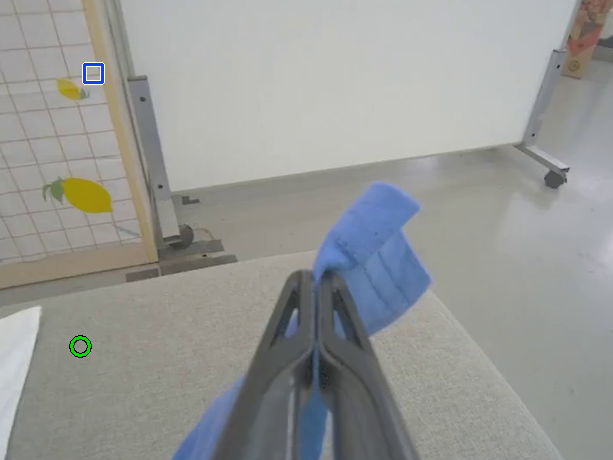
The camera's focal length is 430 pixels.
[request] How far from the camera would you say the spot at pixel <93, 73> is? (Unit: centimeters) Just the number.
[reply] 73.4
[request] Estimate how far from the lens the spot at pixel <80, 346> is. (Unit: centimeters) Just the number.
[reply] 37.1
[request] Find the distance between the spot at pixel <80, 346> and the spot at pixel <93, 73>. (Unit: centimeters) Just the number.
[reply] 54.8
